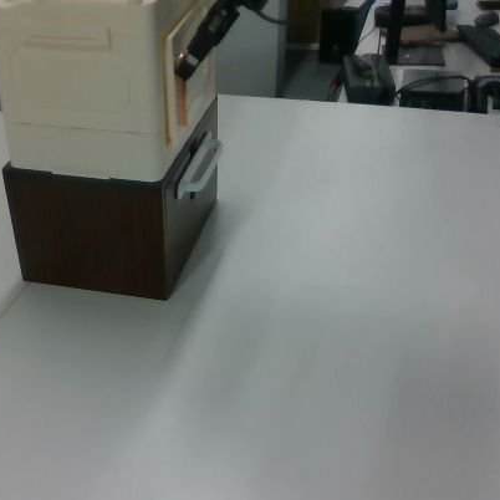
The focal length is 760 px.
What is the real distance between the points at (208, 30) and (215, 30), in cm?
0.9
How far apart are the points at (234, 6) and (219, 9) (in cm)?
1.9
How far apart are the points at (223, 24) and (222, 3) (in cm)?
2.6
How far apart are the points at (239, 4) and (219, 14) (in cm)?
2.7
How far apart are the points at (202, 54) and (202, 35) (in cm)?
2.8
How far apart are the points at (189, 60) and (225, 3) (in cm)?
9.5
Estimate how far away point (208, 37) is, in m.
0.959
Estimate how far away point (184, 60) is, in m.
1.021
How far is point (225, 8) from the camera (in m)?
0.954
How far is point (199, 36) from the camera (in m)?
0.966
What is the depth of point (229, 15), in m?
0.955
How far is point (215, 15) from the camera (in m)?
0.959
